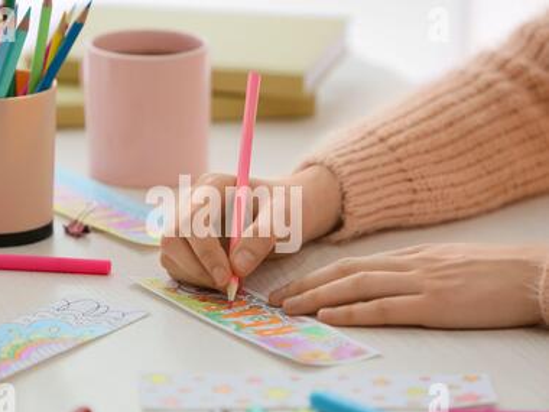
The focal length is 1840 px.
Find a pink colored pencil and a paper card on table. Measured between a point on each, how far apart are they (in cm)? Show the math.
Pink colored pencil: at (244, 172), depth: about 109.8 cm
Paper card on table: at (302, 388), depth: about 97.8 cm
Difference across the image: about 12.2 cm
Depth difference = 109.8 - 97.8 = 12.0 cm
Straight-line distance = sqrt(difference across the image^2 + depth difference^2) = sqrt(12.2^2 + 12.0^2) = 17.1 cm
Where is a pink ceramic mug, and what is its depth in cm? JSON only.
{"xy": [146, 107], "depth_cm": 124.7}
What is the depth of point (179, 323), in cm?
105.3
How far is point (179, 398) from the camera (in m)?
0.965
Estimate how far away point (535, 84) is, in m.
1.265
